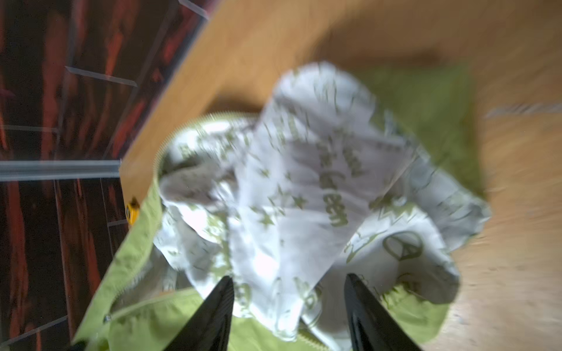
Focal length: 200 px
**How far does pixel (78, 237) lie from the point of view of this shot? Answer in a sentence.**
The distance from the camera to pixel (78, 237) is 0.636 m.

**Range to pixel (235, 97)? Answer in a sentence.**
The image puts pixel (235, 97) at a depth of 0.315 m.

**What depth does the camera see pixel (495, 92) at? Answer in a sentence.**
The distance between the lens and pixel (495, 92) is 0.143 m.

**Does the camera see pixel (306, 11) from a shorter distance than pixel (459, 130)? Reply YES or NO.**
NO

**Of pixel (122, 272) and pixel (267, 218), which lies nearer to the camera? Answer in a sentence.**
Of pixel (122, 272) and pixel (267, 218), the shallower in depth is pixel (267, 218).

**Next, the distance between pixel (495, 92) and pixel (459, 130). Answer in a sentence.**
The real-world distance between pixel (495, 92) and pixel (459, 130) is approximately 0.031 m.

